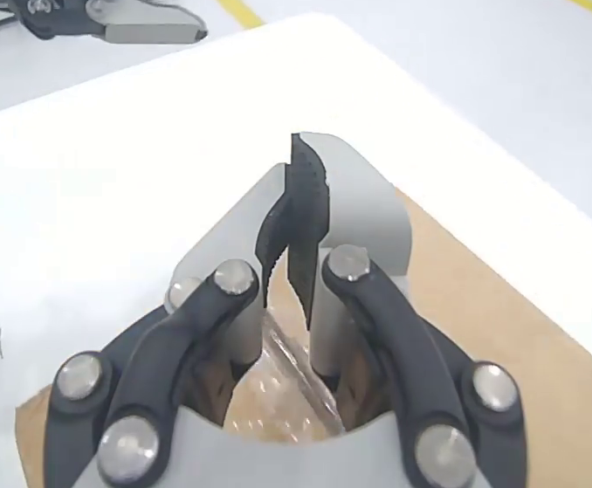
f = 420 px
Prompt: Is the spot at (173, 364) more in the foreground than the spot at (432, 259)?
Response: yes

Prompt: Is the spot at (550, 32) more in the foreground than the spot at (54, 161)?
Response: no

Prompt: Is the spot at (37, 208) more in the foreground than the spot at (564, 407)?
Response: no

